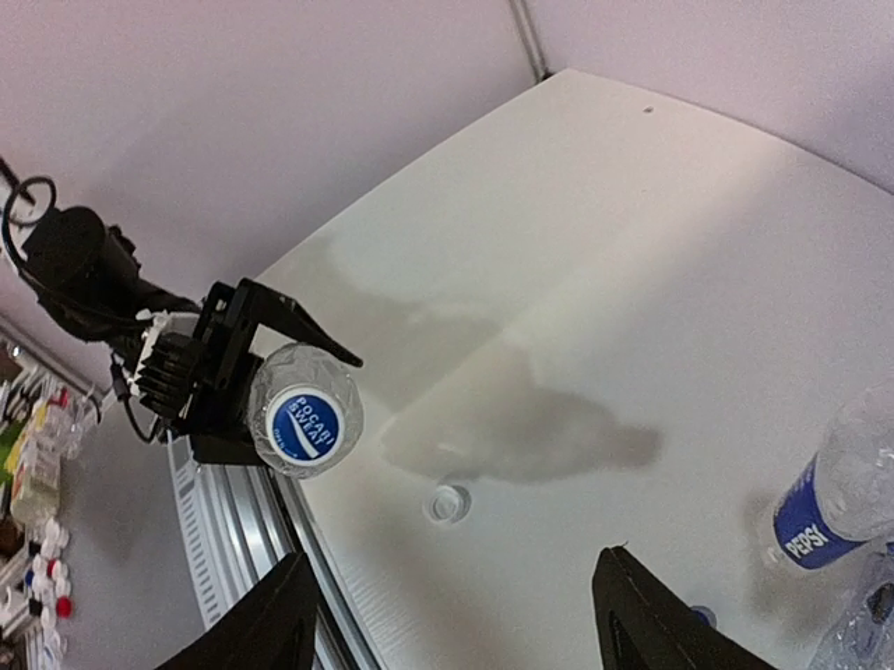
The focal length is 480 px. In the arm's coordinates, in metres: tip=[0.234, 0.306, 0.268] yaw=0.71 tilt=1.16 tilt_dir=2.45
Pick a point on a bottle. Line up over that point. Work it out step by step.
Bottle: at (305, 411)
Where the gripper would land: (592, 627)
Gap right in the picture ~ -0.062 m
Gap up in the picture ~ 0.065 m
Picture right, in the arm's axes = (cos(yaw), sin(yaw)) = (cos(0.71), sin(0.71)) = (0.758, 0.652)
Picture up, in the arm's axes = (-sin(yaw), cos(yaw)) = (-0.652, 0.758)
Move = gap right * picture right + gap up * picture up = -0.062 * (0.758, 0.652) + 0.065 * (-0.652, 0.758) = (-0.089, 0.009) m
New position = tip + move = (0.234, 0.306) + (-0.089, 0.009) = (0.145, 0.315) m
Length of the move = sqrt((-0.089)**2 + 0.009**2) = 0.089 m
Lined up before the move (within 0.02 m)? 0.089 >= 0.02, so no
